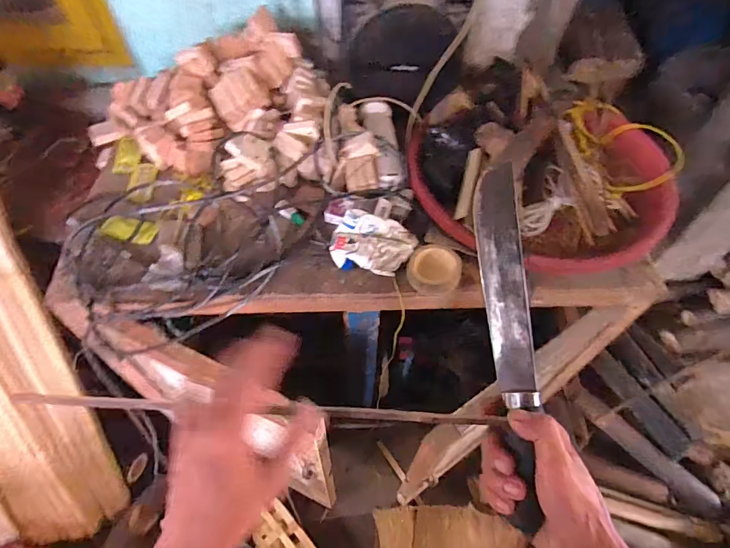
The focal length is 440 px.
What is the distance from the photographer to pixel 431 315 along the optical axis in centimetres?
110.6

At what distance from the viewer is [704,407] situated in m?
1.446

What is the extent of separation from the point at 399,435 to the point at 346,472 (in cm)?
17.9

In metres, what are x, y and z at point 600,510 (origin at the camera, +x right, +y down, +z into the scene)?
(0.174, 0.175, 0.326)

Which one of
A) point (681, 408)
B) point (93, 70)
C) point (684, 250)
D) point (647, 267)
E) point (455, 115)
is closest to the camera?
point (647, 267)

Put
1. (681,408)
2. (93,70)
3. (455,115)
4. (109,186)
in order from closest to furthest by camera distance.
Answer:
(109,186) < (455,115) < (93,70) < (681,408)

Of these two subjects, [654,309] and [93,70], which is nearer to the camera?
[93,70]

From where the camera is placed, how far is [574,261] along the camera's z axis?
70.4cm

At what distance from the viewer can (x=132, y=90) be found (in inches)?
32.91

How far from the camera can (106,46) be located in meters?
0.979

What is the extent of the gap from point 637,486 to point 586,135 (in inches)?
40.32

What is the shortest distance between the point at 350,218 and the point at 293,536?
2.905ft

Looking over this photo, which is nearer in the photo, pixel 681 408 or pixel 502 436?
pixel 502 436

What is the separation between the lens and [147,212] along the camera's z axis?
0.760m

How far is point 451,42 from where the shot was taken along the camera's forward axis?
2.641 ft

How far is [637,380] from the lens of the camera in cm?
125.9

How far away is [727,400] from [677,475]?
1.336 ft

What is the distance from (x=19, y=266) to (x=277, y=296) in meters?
0.533

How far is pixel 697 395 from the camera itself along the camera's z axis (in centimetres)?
144.7

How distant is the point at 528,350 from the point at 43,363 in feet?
3.127

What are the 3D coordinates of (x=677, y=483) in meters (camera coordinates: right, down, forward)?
(0.842, 0.563, 1.188)

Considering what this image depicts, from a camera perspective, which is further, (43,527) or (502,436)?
(43,527)

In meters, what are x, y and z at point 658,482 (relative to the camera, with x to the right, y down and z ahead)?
(0.821, 0.582, 1.232)
